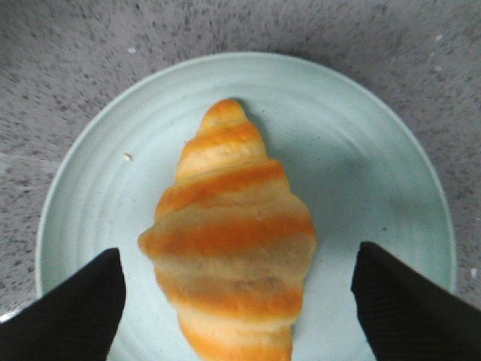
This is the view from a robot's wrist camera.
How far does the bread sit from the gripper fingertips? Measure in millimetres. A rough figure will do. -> 42
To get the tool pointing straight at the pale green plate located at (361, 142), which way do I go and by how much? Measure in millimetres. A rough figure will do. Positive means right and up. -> (+67, +14)
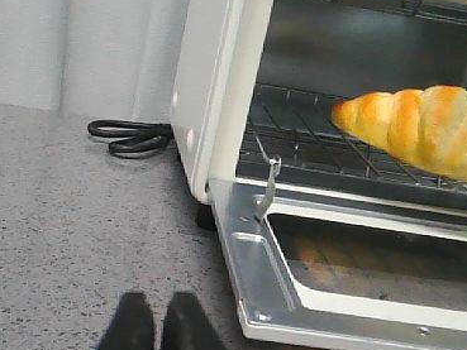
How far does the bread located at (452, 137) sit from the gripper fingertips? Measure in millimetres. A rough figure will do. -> 316
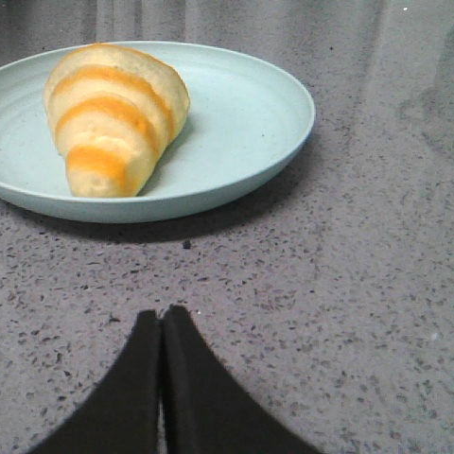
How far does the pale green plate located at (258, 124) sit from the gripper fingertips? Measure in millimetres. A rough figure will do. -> 196
